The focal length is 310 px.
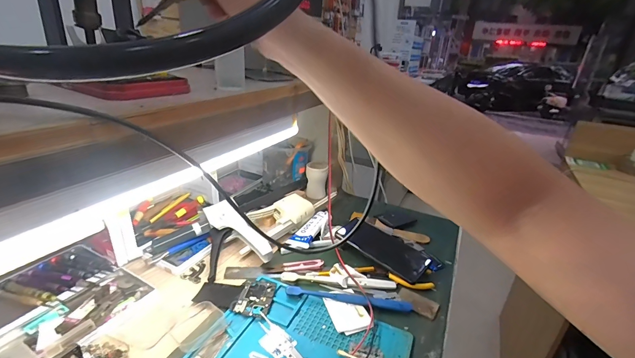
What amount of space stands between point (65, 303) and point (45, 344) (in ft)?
0.188

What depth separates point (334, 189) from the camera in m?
0.788

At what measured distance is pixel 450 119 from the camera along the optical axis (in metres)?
0.247

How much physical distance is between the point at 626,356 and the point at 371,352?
0.265m

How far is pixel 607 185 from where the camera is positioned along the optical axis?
2.971ft

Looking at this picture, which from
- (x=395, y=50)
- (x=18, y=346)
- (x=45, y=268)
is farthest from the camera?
(x=395, y=50)

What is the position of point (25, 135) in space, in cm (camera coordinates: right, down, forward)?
(-19.1, -2.8, 20.5)

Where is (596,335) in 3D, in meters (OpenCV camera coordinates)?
(0.181, 0.101, 0.202)

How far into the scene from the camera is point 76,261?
1.637ft

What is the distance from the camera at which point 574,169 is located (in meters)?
0.991

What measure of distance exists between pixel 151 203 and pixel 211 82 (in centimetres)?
36.6

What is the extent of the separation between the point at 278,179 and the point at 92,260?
391mm

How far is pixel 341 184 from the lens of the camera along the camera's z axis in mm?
800

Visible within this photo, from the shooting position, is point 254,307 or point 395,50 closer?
point 254,307

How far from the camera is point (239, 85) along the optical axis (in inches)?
15.94

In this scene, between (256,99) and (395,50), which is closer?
(256,99)

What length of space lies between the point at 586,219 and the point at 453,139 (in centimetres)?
10.2

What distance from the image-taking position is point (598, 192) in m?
0.876

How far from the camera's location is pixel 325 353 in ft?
1.285

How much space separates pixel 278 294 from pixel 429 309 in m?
0.229

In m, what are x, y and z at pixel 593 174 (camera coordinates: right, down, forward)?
(0.860, -0.014, 0.973)

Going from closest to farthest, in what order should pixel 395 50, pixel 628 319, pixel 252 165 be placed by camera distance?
pixel 628 319, pixel 252 165, pixel 395 50

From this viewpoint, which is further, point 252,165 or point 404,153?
point 252,165
